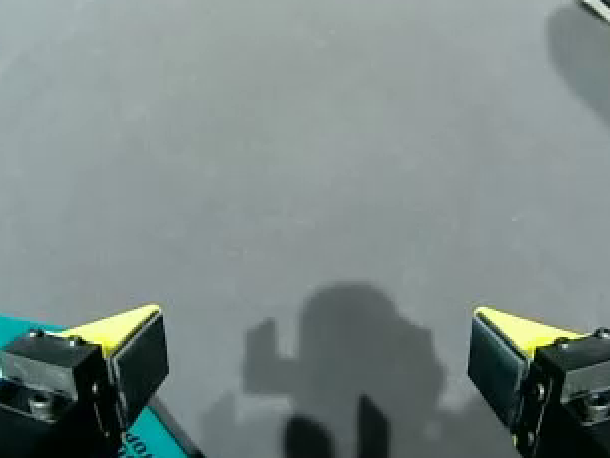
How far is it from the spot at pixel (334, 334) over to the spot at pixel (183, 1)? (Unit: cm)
The real-world distance between the spot at pixel (334, 334) and the spot at pixel (183, 1) is approximately 35.4 cm.
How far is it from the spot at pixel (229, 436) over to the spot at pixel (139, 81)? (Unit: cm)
The real-world distance between the spot at pixel (229, 436) and the spot at pixel (139, 81) is approximately 30.9 cm.
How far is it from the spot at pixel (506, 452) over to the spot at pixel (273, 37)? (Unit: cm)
The real-world distance between the spot at pixel (506, 452) and the spot at pixel (273, 37) is approximately 40.8 cm.
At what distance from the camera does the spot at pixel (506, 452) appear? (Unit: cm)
From the lens, the spot at pixel (506, 452) is about 26.3 cm away.
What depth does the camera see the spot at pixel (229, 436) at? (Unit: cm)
In this image, the depth of the spot at pixel (229, 436) is roughly 27.5 cm.
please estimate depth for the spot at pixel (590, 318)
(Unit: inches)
The spot at pixel (590, 318) is at a depth of 11.3 in.
